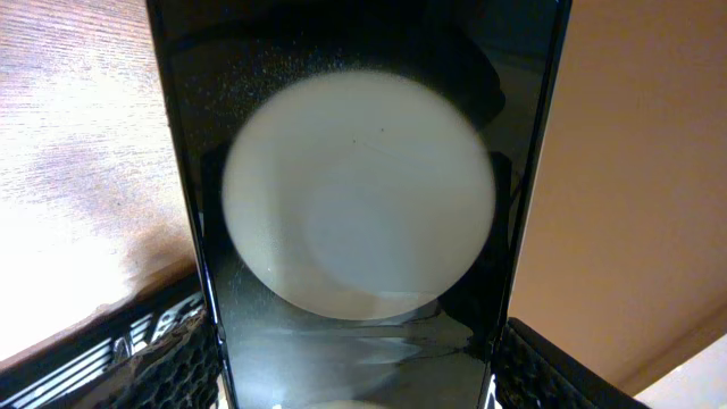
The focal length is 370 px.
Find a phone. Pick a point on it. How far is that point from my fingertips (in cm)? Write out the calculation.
Where the fingertips would meet: at (360, 335), depth ≈ 9.5 cm
Phone: at (357, 107), depth ≈ 7.0 cm
Ahead = object depth - fingertip depth = 7.0 - 9.5 = -2.5 cm
Right of the fingertips ≈ 0.0 cm
Down from the fingertips ≈ -5.2 cm
Straight-line distance = √(ahead² + right² + down²) = √((-2.5)² + 0.0² + (-5.2)²) = 5.8 cm
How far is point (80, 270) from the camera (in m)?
0.29
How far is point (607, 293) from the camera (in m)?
0.77
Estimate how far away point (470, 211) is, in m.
0.08
